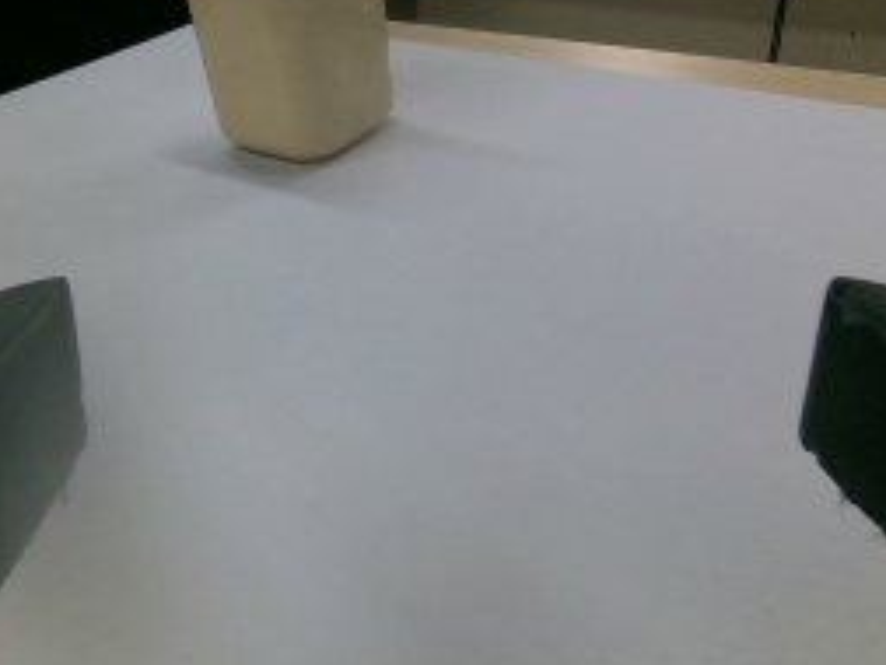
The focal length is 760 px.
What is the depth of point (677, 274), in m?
0.28
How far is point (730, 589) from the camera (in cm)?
17.7
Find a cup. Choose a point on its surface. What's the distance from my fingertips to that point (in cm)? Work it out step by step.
Where the fingertips would meet: at (432, 298), depth: about 11.2 cm
Cup: at (288, 40), depth: about 36.7 cm
Ahead = object depth - fingertip depth = 36.7 - 11.2 = 25.5 cm
Right of the fingertips: about -4.9 cm
Down from the fingertips: about -11.0 cm
Distance = sqrt(ahead^2 + right^2 + down^2) = sqrt(25.5^2 + (-4.9)^2 + (-11.0)^2) = 28.2 cm
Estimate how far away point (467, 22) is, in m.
1.74
